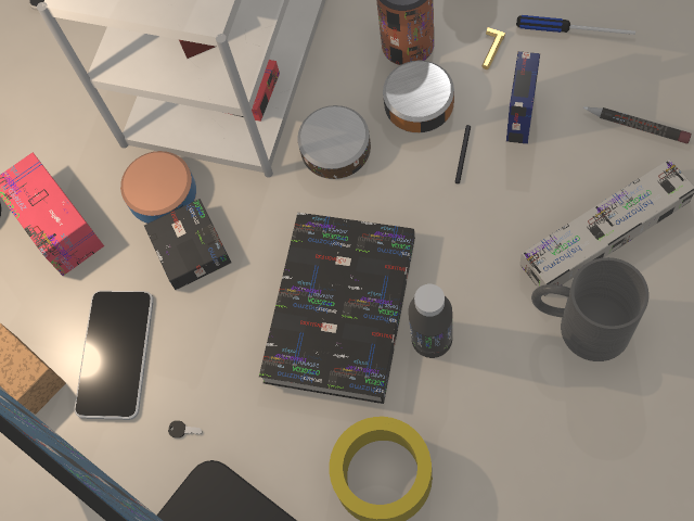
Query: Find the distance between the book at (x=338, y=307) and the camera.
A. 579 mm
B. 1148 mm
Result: B
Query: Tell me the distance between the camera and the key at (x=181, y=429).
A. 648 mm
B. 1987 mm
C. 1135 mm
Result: C
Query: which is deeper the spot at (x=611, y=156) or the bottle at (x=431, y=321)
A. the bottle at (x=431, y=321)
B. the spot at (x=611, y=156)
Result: B
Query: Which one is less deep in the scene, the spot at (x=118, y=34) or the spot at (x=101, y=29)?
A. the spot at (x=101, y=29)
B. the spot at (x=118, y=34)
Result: B
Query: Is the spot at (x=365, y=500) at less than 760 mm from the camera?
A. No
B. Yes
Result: A
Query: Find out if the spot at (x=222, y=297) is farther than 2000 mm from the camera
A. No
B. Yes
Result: A
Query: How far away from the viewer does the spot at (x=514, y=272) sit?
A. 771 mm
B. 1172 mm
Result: B
